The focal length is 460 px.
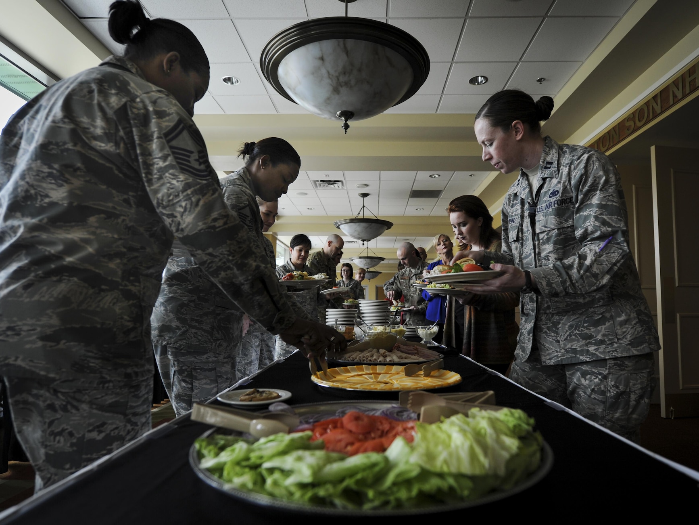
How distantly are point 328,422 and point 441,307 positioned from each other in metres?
2.55

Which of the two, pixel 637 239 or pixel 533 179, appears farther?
pixel 637 239

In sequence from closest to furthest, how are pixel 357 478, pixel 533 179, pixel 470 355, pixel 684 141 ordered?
pixel 357 478 → pixel 533 179 → pixel 470 355 → pixel 684 141

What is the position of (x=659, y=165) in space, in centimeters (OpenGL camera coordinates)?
(259, 81, -373)

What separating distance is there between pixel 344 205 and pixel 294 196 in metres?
1.22

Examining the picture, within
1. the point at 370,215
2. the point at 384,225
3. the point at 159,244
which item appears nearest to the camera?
the point at 159,244

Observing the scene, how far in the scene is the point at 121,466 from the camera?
0.55 meters

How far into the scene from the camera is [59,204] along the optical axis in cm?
84

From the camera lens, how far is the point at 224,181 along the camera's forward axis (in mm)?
1914

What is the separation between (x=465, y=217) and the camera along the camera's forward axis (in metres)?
2.64

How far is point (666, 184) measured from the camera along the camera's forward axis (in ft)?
12.4

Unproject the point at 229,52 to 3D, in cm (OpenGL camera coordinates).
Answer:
(-102, 180, -400)

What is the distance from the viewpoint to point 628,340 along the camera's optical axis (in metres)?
1.22

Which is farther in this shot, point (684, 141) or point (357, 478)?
point (684, 141)

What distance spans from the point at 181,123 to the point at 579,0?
11.1 feet

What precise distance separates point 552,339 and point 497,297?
0.87m

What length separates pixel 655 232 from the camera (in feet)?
12.3

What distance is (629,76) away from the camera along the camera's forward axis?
12.6 feet

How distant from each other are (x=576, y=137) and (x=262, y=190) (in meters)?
4.34

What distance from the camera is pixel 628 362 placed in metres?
1.22

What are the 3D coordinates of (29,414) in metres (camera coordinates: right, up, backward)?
(-0.54, -0.26, -0.81)

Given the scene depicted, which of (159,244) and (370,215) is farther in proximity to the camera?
(370,215)

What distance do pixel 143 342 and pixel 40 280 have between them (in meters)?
0.22
